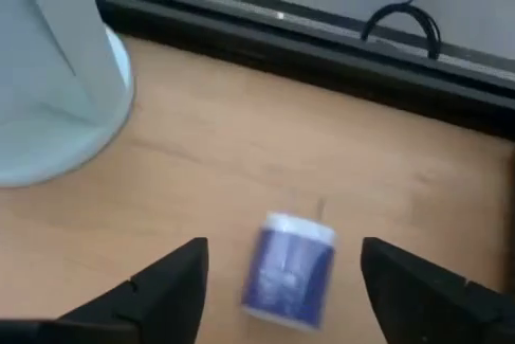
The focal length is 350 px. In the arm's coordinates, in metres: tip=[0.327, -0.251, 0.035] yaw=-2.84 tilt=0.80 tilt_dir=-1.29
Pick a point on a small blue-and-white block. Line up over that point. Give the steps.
Small blue-and-white block: at (289, 268)
Going straight down, the gripper lands at: (279, 261)
Error right in the picture ≈ 0.004 m
Error up in the picture ≈ -0.002 m
Picture right, in the arm's axes = (cos(yaw), sin(yaw)) = (cos(-2.84), sin(-2.84)) = (-0.955, -0.297)
Picture up, in the arm's axes = (-sin(yaw), cos(yaw)) = (0.297, -0.955)
Move = error right * picture right + error up * picture up = 0.004 * (-0.955, -0.297) + (-0.002) * (0.297, -0.955) = (-0.004, 0.001) m
Target = tip + move = (0.327, -0.251) + (-0.004, 0.001) = (0.323, -0.250) m
Distance to move = sqrt((-0.004)^2 + 0.001^2) = 0.004 m
Lined up before the move (within 0.02 m)? 0.004 < 0.02, so yes
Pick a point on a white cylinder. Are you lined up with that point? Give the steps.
White cylinder: at (12, 85)
Going straight down, the gripper lands at: (279, 261)
Error right in the picture ≈ -0.088 m
Error up in the picture ≈ 0.048 m
Picture right, in the arm's axes = (cos(yaw), sin(yaw)) = (cos(-2.84), sin(-2.84)) = (-0.955, -0.297)
Picture up, in the arm's axes = (-sin(yaw), cos(yaw)) = (0.297, -0.955)
Move = error right * picture right + error up * picture up = -0.088 * (-0.955, -0.297) + 0.048 * (0.297, -0.955) = (0.098, -0.020) m
Target = tip + move = (0.327, -0.251) + (0.098, -0.020) = (0.425, -0.271) m
Distance to move = sqrt(0.098^2 + (-0.020)^2) = 0.100 m
Lined up (within 0.02 m)? 0.100 >= 0.02, so no
